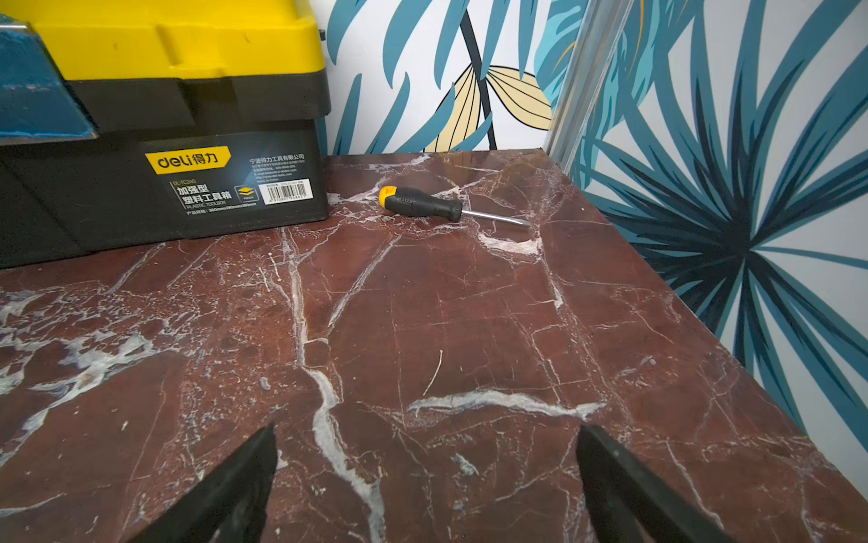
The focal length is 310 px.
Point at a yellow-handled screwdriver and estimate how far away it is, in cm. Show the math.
Position in the image: (405, 200)
Edges: (379, 195), (529, 226)
Size in pixels = sqrt((529 - 379)**2 + (226 - 195)**2) = 153 px
Physical size ~ 16.4 cm
Distance from the camera = focal length * physical size / size in pixels = 310 * 16.4 / 153 = 33.2 cm
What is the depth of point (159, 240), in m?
0.273
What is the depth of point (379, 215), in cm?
32.7
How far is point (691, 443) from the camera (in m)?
0.191
